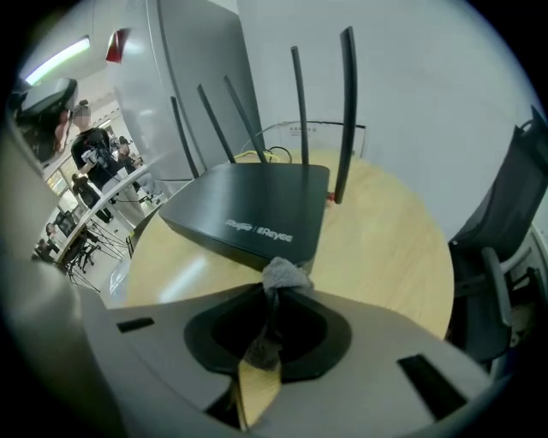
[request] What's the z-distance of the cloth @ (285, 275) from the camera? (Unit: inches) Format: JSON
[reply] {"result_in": 3.8}
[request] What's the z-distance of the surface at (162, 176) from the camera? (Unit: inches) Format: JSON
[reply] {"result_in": 21.4}
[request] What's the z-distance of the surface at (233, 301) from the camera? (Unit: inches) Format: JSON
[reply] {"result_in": 2.7}
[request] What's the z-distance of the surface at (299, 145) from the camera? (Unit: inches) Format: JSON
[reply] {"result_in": 18.1}
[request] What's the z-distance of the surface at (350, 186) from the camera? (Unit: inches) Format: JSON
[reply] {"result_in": 8.8}
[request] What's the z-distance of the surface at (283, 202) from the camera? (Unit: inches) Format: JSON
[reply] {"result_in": 5.7}
